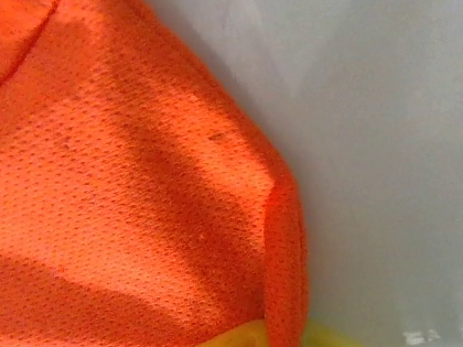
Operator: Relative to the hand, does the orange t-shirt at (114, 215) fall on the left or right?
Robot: Left.
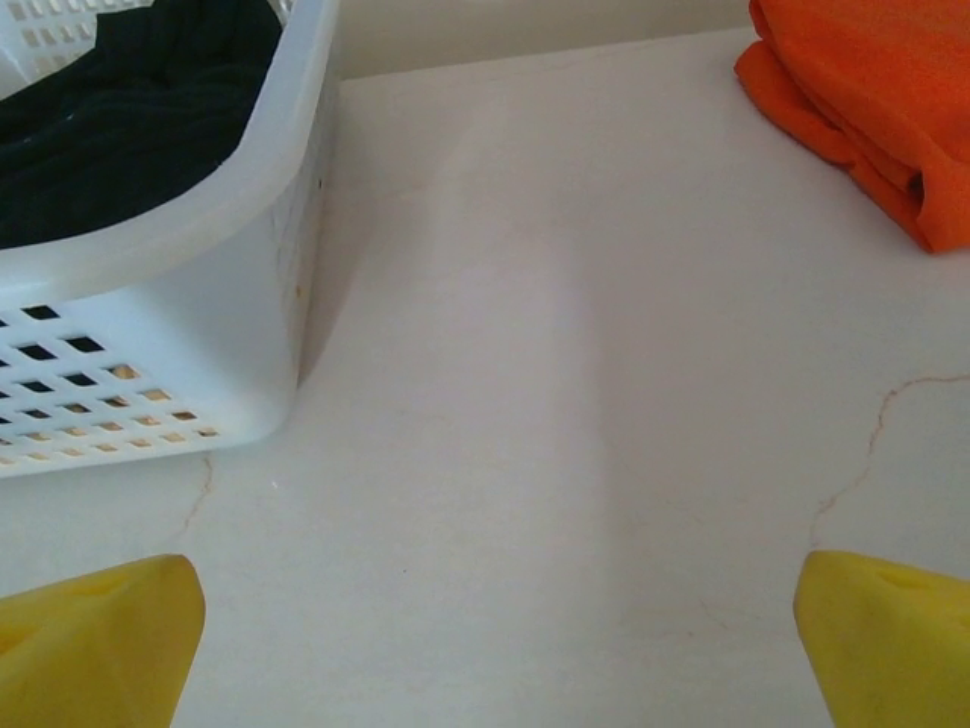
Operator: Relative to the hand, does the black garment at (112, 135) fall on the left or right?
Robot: Left.
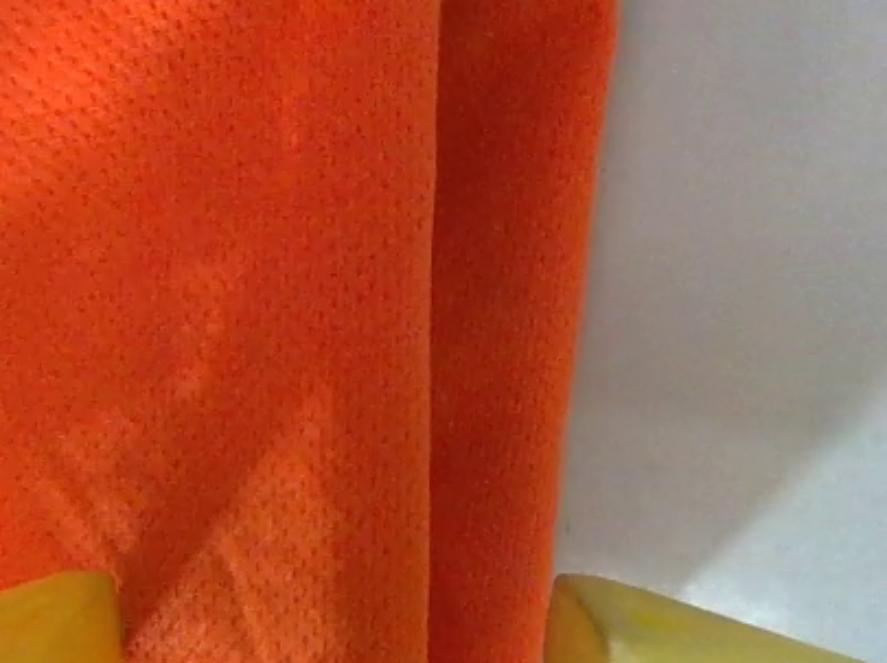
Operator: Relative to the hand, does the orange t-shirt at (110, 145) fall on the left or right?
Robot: Left.
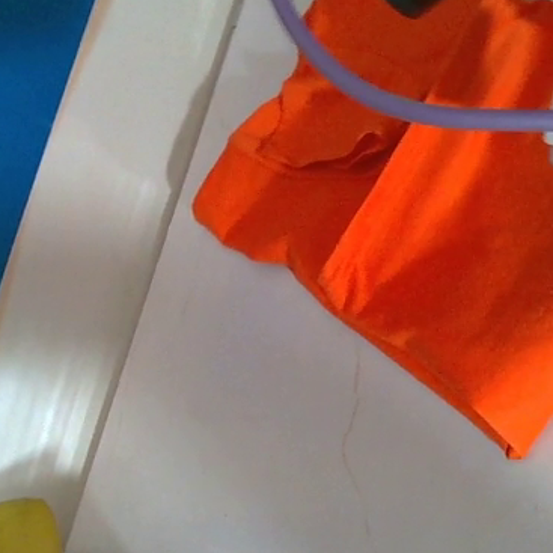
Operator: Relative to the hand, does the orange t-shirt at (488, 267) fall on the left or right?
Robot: Right.
